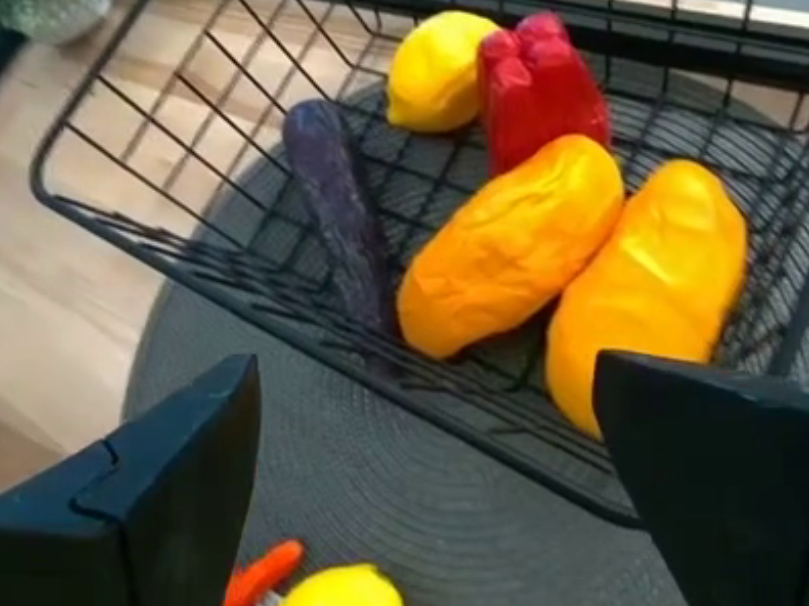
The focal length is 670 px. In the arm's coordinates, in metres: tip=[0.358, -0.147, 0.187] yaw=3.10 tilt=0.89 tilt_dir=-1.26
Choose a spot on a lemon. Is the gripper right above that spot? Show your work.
Lemon: pixel (345, 600)
Going straight down, the gripper lands at: (517, 448)
Offset right in the picture ≈ -0.089 m
Offset up in the picture ≈ -0.036 m
Picture right, in the arm's axes = (cos(yaw), sin(yaw)) = (cos(3.10), sin(3.10)) = (-0.999, 0.042)
Picture up, in the arm's axes = (-sin(yaw), cos(yaw)) = (-0.042, -0.999)
Move = offset right × picture right + offset up × picture up = -0.089 × (-0.999, 0.042) + (-0.036) × (-0.042, -0.999) = (0.090, 0.032) m
New position = tip + move = (0.358, -0.147) + (0.090, 0.032) = (0.448, -0.115) m
Distance to move = √(0.090² + 0.032²) = 0.096 m
Lined up (within 0.02 m)? 0.096 ≥ 0.02, so no
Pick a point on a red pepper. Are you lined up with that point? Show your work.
Red pepper: pixel (541, 99)
Going straight down, the gripper lands at: (517, 448)
Offset right in the picture ≈ 0.012 m
Offset up in the picture ≈ 0.153 m
Picture right, in the arm's axes = (cos(yaw), sin(yaw)) = (cos(3.10), sin(3.10)) = (-0.999, 0.042)
Picture up, in the arm's axes = (-sin(yaw), cos(yaw)) = (-0.042, -0.999)
Move = offset right × picture right + offset up × picture up = 0.012 × (-0.999, 0.042) + 0.153 × (-0.042, -0.999) = (-0.018, -0.152) m
New position = tip + move = (0.358, -0.147) + (-0.018, -0.152) = (0.340, -0.299) m
Distance to move = √((-0.018)² + (-0.152)²) = 0.153 m
Lined up (within 0.02 m)? 0.153 ≥ 0.02, so no
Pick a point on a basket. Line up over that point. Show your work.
Basket: pixel (158, 162)
Going straight down, the gripper lands at: (517, 448)
Offset right in the picture ≈ -0.240 m
Offset up in the picture ≈ 0.223 m
Picture right, in the arm's axes = (cos(yaw), sin(yaw)) = (cos(3.10), sin(3.10)) = (-0.999, 0.042)
Picture up, in the arm's axes = (-sin(yaw), cos(yaw)) = (-0.042, -0.999)
Move = offset right × picture right + offset up × picture up = -0.240 × (-0.999, 0.042) + 0.223 × (-0.042, -0.999) = (0.230, -0.233) m
New position = tip + move = (0.358, -0.147) + (0.230, -0.233) = (0.588, -0.380) m
Distance to move = √(0.230² + (-0.233)²) = 0.327 m
Lined up already (within 0.02 m)? 0.327 ≥ 0.02, so no
